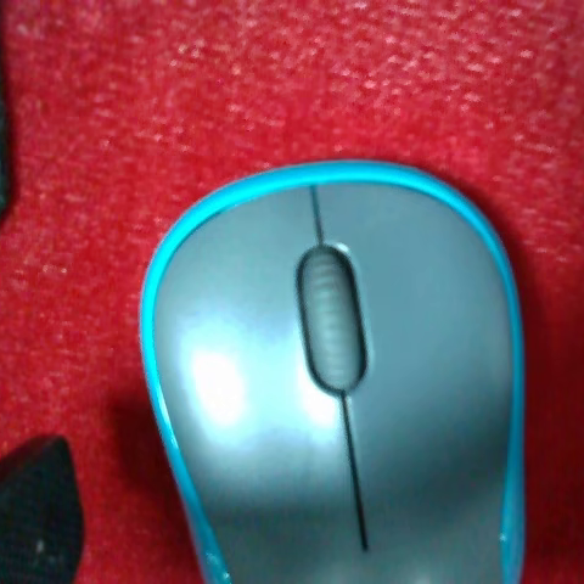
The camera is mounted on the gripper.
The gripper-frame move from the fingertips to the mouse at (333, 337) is 0.7 centimetres to the left, 3.0 centimetres up and 0.8 centimetres back.
